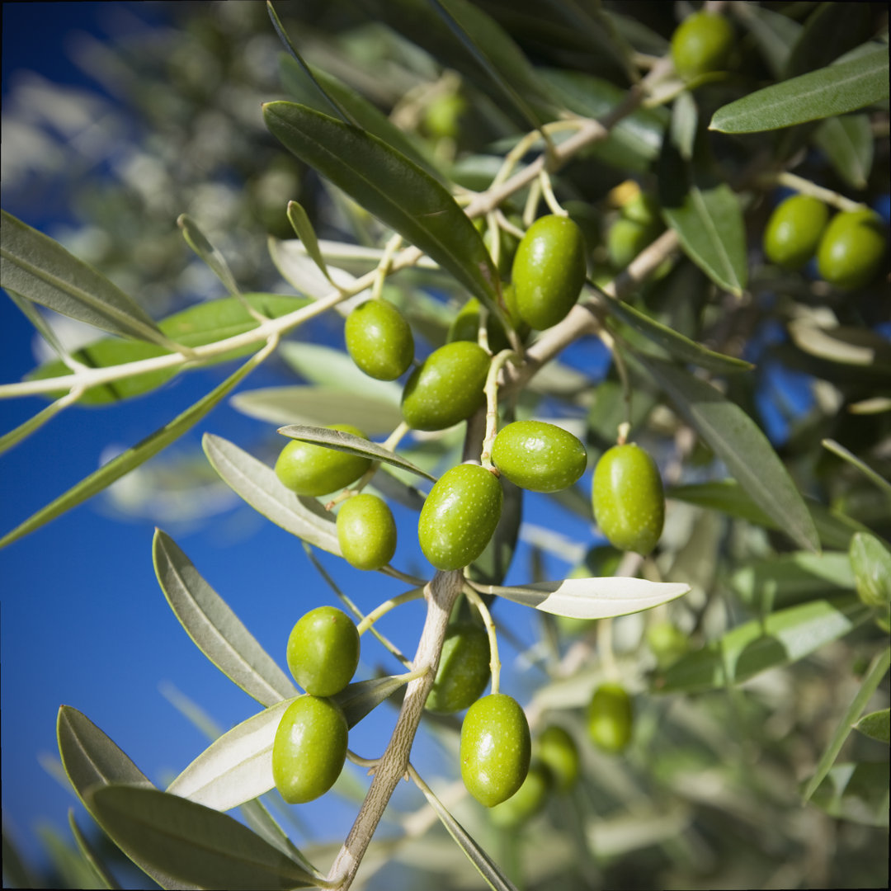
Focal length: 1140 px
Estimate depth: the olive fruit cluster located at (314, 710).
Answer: Roughly 0.196 m.
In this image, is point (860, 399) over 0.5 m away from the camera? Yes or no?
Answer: No.
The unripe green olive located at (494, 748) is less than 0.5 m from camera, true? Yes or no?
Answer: Yes.
